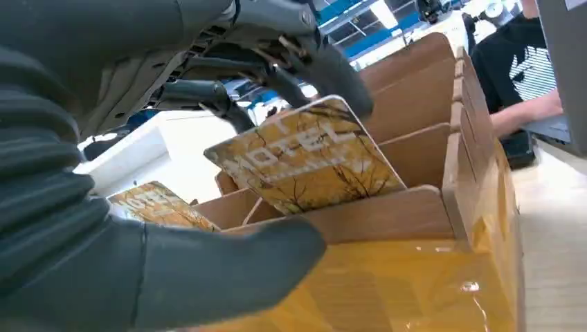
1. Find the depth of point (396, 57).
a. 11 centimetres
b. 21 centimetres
b
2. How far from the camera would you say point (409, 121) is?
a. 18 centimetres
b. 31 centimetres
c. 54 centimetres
a
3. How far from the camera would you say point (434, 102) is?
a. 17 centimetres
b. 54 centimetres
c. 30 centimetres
a
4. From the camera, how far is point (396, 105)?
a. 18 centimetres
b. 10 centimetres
a
